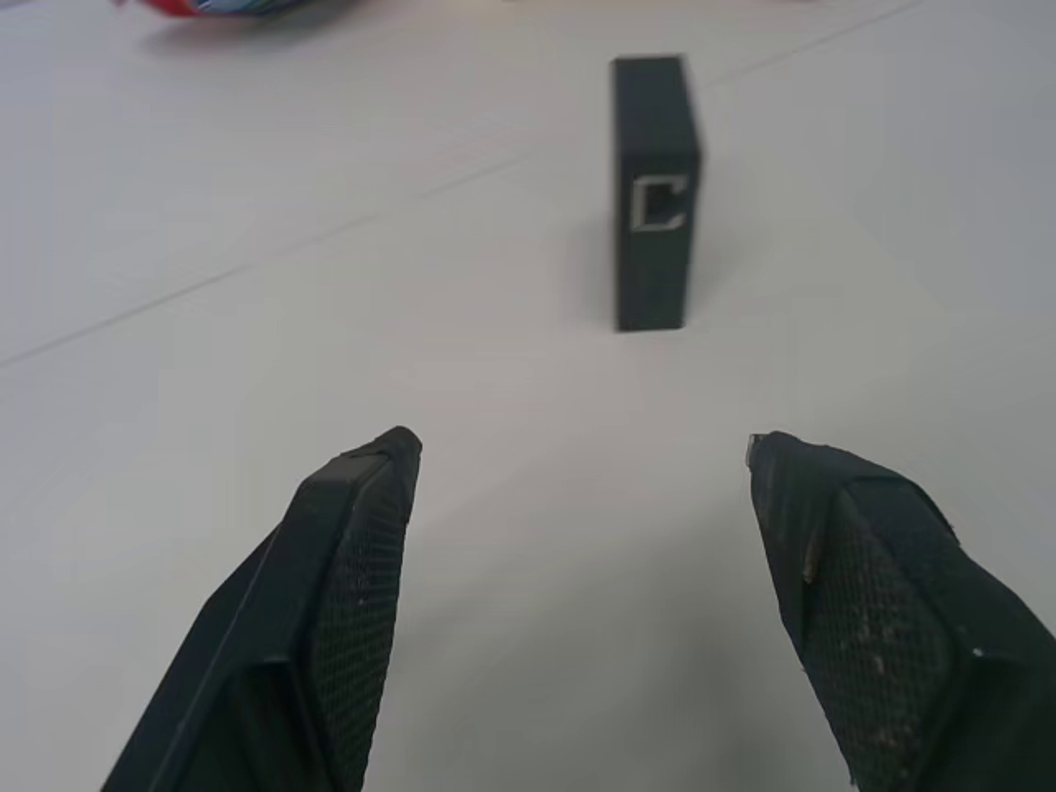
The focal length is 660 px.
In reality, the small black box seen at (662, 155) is 1.9cm wide.
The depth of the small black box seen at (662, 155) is 15.0cm.
